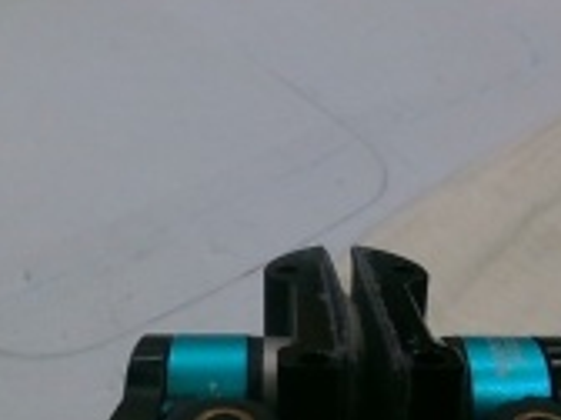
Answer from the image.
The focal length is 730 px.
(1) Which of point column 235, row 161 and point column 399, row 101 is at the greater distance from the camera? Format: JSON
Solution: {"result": "point column 399, row 101"}
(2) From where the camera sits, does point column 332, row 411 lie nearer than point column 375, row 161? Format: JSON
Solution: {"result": true}
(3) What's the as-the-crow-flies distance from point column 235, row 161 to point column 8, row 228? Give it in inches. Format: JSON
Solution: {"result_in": 2.8}
